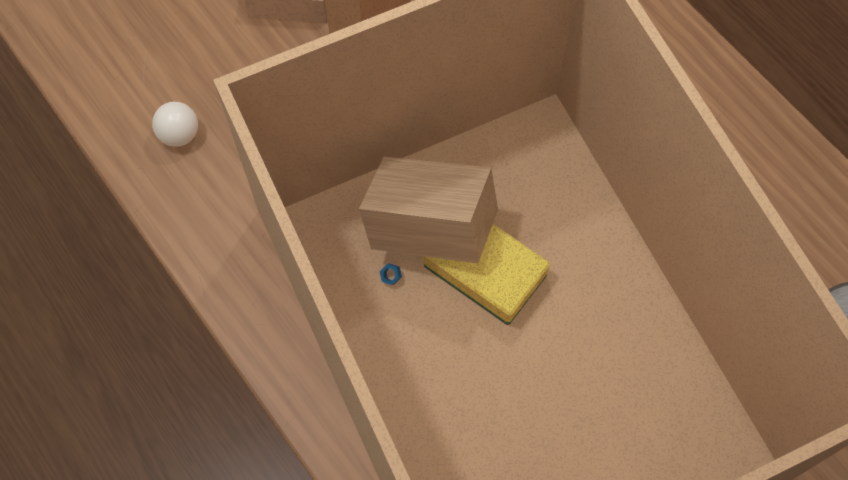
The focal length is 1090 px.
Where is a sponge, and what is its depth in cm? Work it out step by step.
Position in the image: (495, 275)
Edges: (465, 294), (507, 234)
Apparent size = sqrt((507 - 465)**2 + (294 - 234)**2) = 73 px
Actual size ~ 6.2 cm
Distance from the camera = focal length * actual size / apparent size = 1090 * 6.2 / 73 = 92.6 cm
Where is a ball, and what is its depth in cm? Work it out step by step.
Position in the image: (175, 124)
Edges: (153, 124), (197, 124)
Apparent size = 197 - 153 = 44 px
Actual size ~ 3.8 cm
Distance from the camera = focal length * actual size / apparent size = 1090 * 3.8 / 44 = 94.1 cm
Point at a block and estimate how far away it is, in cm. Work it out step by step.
Position in the image: (430, 209)
Edges: (363, 199), (494, 216)
Apparent size = sqrt((494 - 363)**2 + (216 - 199)**2) = 132 px
Actual size ~ 10.9 cm
Distance from the camera = focal length * actual size / apparent size = 1090 * 10.9 / 132 = 90.0 cm
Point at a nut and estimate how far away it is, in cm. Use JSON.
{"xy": [386, 278], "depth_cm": 92.6}
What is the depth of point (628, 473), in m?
0.866
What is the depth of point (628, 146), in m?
0.890
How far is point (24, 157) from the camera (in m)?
1.918
